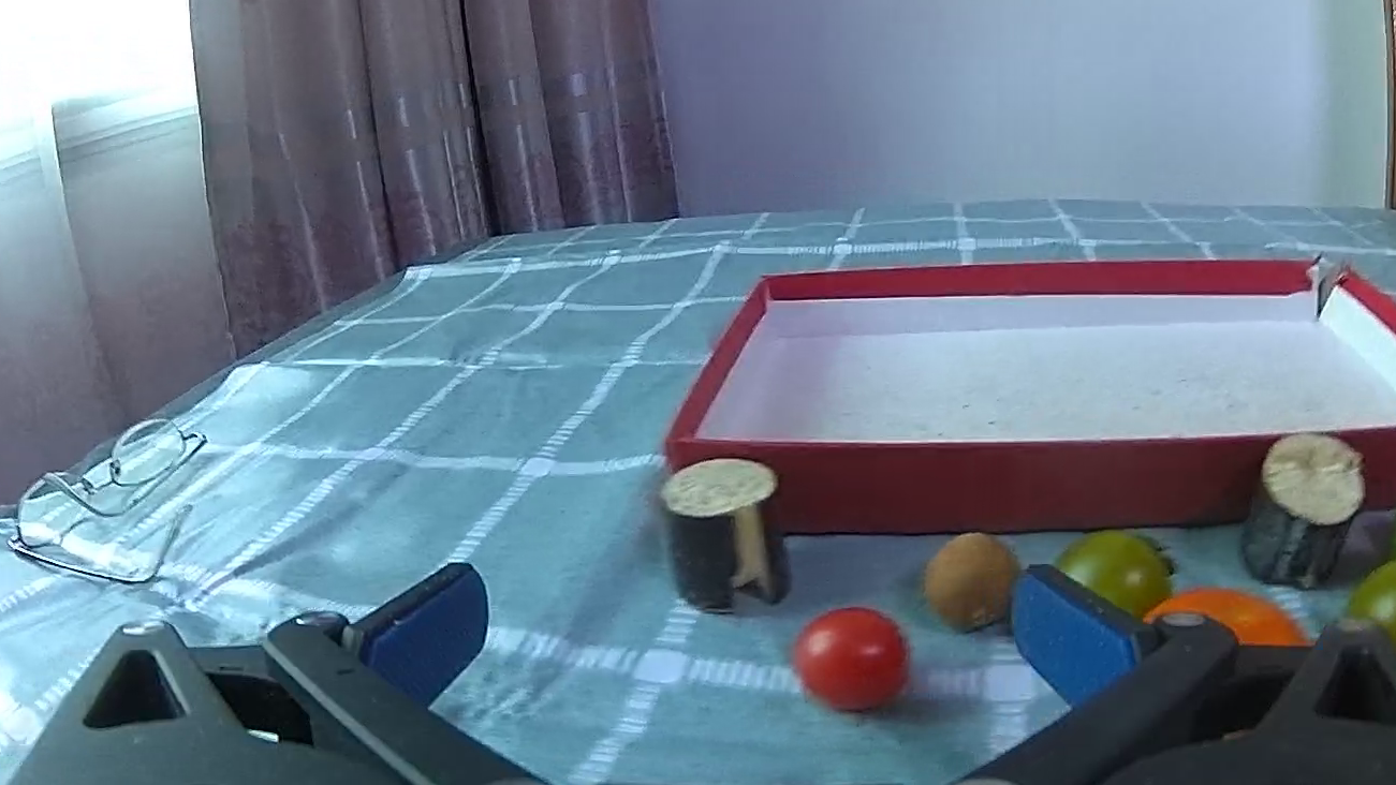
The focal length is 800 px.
Q: How wide is the red tomato at (848,658) where the fingers would close on it? [mm] Reply in plain English.
A: It measures about 28 mm.
Q: Need to know the nearer one: the shallow red box or the red tomato at (848,658). Reply in plain English.
A: The red tomato is in front.
